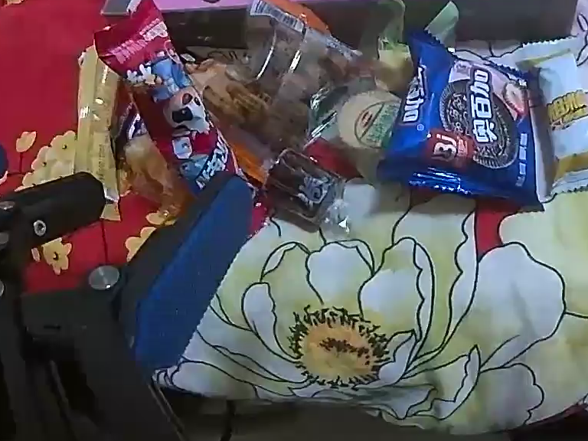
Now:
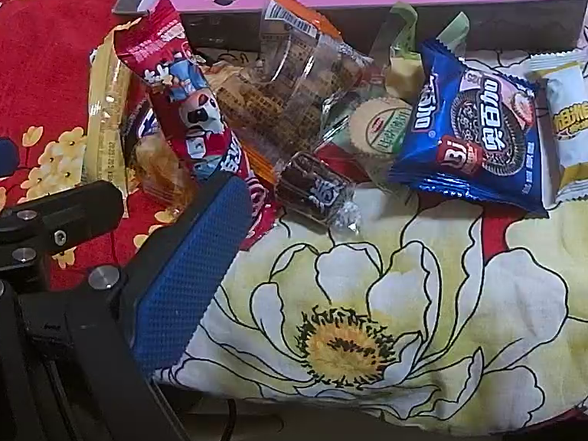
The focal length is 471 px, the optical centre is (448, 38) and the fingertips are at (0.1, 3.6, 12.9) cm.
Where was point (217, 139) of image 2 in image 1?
[202, 138]
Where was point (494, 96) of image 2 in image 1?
[484, 87]
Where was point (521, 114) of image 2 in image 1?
[512, 105]
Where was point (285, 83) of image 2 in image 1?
[272, 79]
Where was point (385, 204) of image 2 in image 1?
[376, 200]
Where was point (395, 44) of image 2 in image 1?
[383, 36]
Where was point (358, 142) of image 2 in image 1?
[347, 137]
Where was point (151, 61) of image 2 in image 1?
[133, 61]
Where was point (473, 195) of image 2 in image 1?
[465, 189]
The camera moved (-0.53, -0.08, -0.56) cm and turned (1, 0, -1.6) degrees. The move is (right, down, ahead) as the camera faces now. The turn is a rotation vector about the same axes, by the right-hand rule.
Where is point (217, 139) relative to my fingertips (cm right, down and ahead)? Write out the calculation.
Match in image 1: (202, 138)
Lens distortion: too large to triangulate
Depth ≈ 17.9 cm
Right of the camera ≈ -9.8 cm
Down from the camera ≈ 4.3 cm
Offset = (right, down, depth) - fingertips = (-9.8, 4.3, 17.9) - (0.1, 3.6, 12.9) = (-9.9, 0.7, 5.0) cm
Would the fingertips close on that exact spot? no
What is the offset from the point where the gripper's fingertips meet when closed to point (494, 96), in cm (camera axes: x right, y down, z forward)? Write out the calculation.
Match in image 1: (484, 87)
Lens distortion: small
With the camera's turn undone = (484, 87) rotated by (-1, 0, 1.6) degrees = (483, 96)
Disparity in x = 483 - 494 = -11 px
Pixels from centre = 483 - 448 = 35 px
Depth = (focal length × move right - pixels from centre × move ahead) / disparity = (471 × (-0.53) - 35 × (-0.56)) / (-11) = (-249.63 - (-19.6)) / (-11) = -230.03 / (-11) = 20.9 cm
Right of the camera = (x - centre x) × depth / focal length = (494 - 448) × 20.9 / 471 = 2.0 cm
Down from the camera = (y - centre y) × depth / focal length = (96 - 38) × 20.9 / 471 = 2.6 cm
Offset = (right, down, depth) - fingertips = (2.0, 2.6, 20.9) - (0.1, 3.6, 12.9) = (1.9, -1.0, 8.0) cm
Would the fingertips close on that exact spot? no
